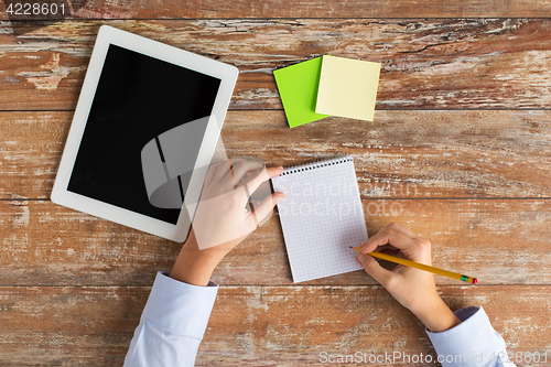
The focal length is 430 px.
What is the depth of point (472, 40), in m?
0.567
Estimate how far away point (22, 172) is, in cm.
58.0
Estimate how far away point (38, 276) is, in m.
0.584
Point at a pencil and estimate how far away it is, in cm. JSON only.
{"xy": [420, 266], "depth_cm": 49.6}
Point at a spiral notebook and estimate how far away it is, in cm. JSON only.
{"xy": [321, 217], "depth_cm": 57.1}
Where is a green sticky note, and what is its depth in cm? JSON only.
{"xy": [300, 90], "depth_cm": 56.5}
